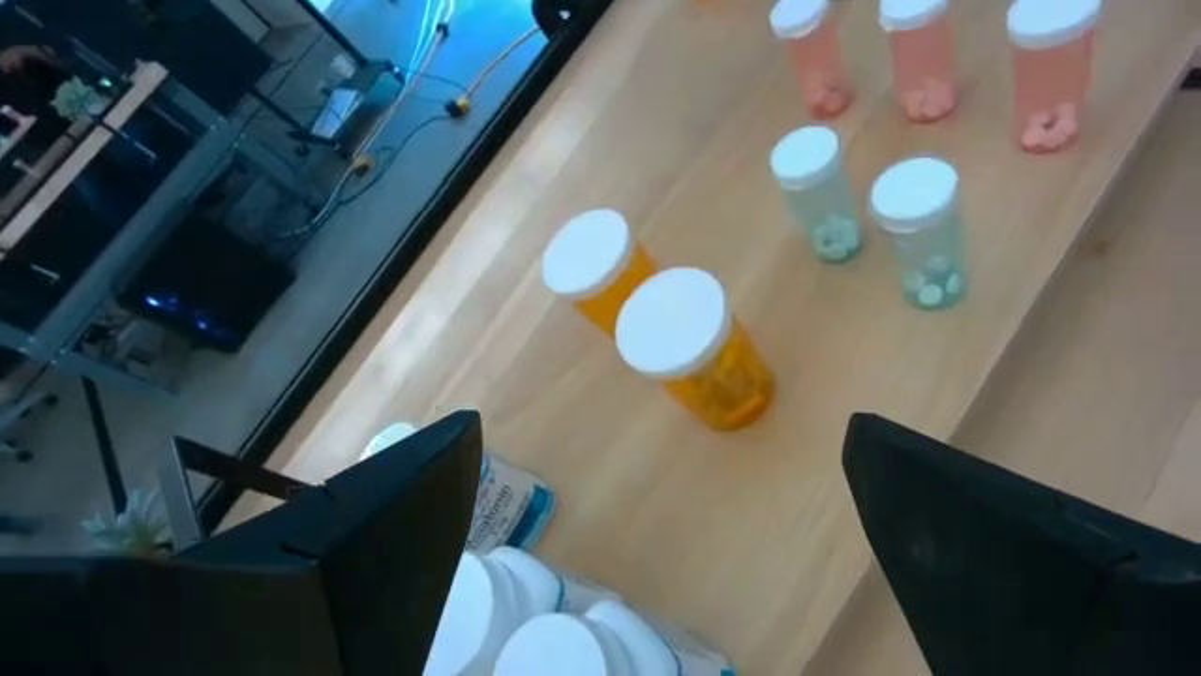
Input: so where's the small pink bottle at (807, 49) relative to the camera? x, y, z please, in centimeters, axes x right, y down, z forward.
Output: (9.7, -14.1, 28.9)
